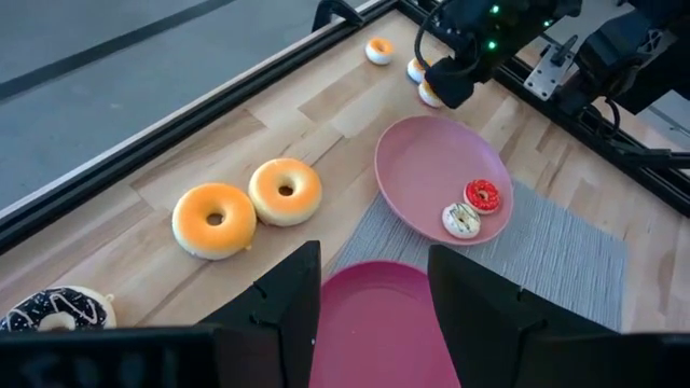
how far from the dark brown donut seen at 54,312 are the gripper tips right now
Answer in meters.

0.314 m.

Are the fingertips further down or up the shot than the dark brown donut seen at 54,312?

Up.

